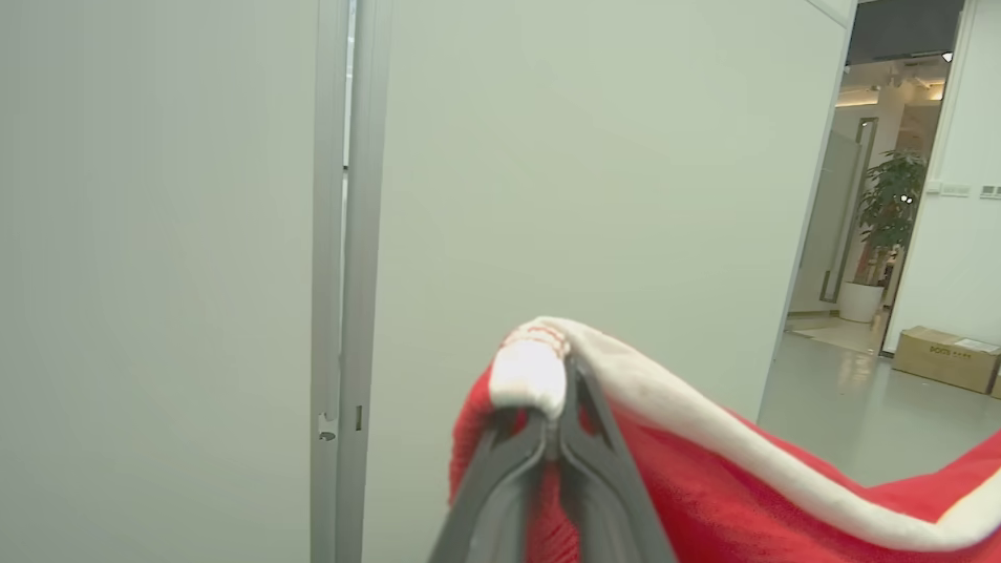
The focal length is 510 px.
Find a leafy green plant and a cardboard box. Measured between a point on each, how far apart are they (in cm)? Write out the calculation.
Leafy green plant: at (896, 179), depth ≈ 398.5 cm
Cardboard box: at (957, 360), depth ≈ 282.0 cm
Gap in the image plane ≈ 148.6 cm
Depth gap = 398.5 - 282.0 = 116.5 cm
Distance = √(gap in the image plane² + depth gap²) = √(148.6² + 116.5²) = 188.8 cm
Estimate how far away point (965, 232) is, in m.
2.968
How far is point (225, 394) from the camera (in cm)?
52.8
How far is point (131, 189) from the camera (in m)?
0.444
